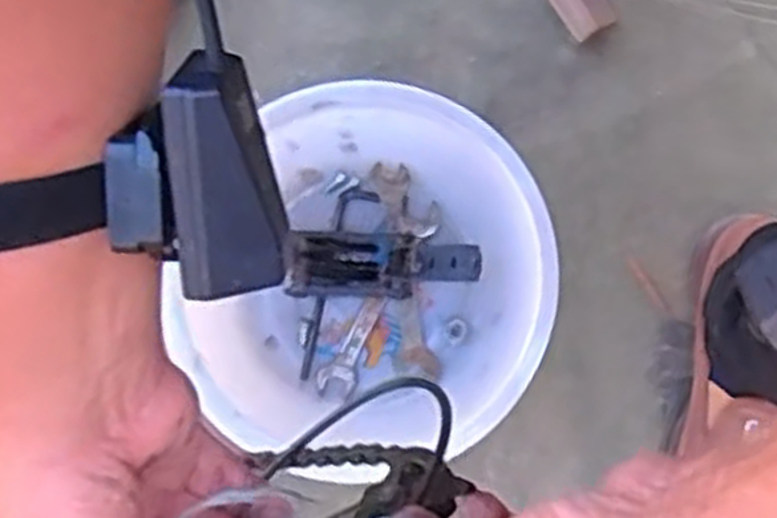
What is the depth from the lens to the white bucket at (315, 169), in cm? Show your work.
Opposite edges: (163, 274), (560, 274)
Actual size parallel to the image plane: about 27.2 cm
Size in the image = 560 - 163 = 397 px
Focal length: about 1010 px
Distance = focal length * actual size / size in the image = 1010 * 27.2 / 397 = 69.2 cm
